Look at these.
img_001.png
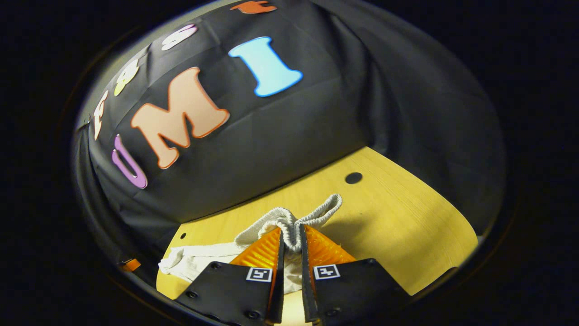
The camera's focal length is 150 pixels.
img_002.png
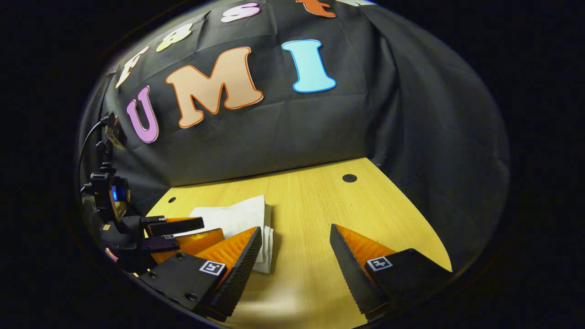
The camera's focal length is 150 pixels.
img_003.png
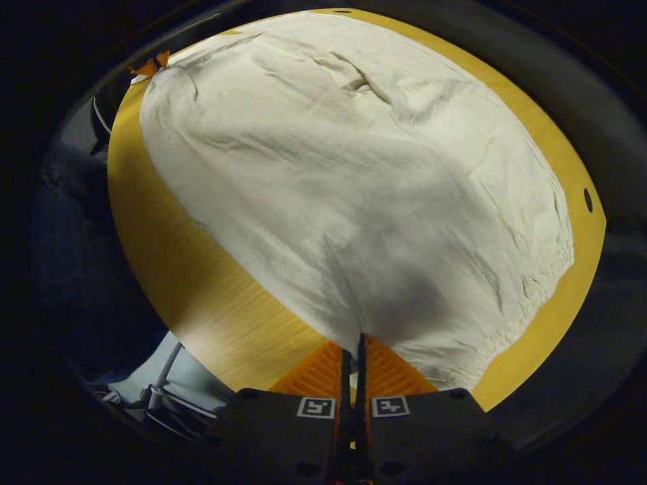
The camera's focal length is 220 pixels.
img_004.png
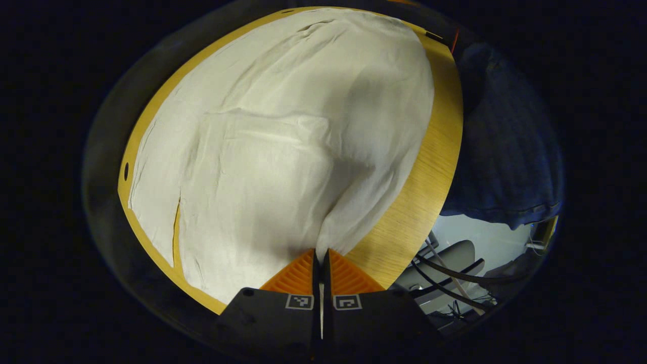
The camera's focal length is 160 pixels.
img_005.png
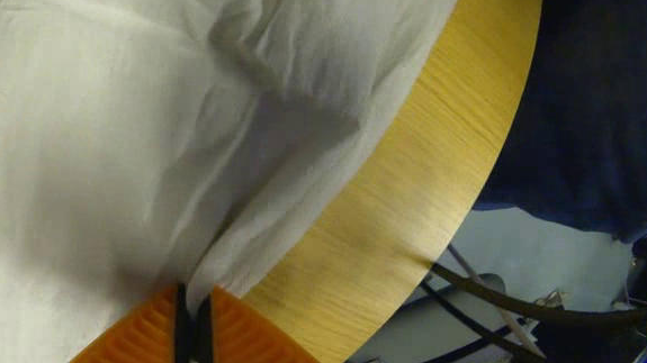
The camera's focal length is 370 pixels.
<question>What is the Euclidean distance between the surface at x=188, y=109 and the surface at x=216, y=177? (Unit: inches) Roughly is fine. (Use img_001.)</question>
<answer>11 inches</answer>
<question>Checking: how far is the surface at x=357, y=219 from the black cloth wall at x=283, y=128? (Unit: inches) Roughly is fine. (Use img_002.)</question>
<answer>16 inches</answer>
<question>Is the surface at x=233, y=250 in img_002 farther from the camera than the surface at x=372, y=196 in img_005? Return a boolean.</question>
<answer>false</answer>
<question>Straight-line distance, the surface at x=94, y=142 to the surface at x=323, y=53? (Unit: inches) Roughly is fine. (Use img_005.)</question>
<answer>4 inches</answer>
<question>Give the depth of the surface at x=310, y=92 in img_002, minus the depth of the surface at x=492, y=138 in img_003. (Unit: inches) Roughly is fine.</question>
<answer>11 inches</answer>
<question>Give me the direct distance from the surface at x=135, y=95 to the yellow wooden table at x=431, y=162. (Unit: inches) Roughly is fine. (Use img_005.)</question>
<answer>5 inches</answer>
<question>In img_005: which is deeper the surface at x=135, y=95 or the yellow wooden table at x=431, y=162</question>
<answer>the yellow wooden table at x=431, y=162</answer>
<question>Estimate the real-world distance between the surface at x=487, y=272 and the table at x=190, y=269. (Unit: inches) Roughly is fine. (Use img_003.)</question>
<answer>9 inches</answer>
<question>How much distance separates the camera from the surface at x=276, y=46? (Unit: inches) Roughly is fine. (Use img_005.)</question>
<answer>5 inches</answer>
